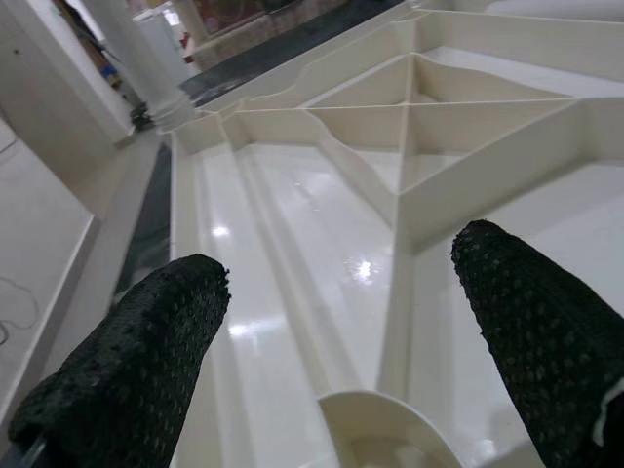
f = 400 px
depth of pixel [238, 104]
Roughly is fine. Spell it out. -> Thirty-nine centimetres
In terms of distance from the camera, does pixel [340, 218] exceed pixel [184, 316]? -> Yes
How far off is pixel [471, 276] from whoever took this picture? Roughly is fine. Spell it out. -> Nine centimetres
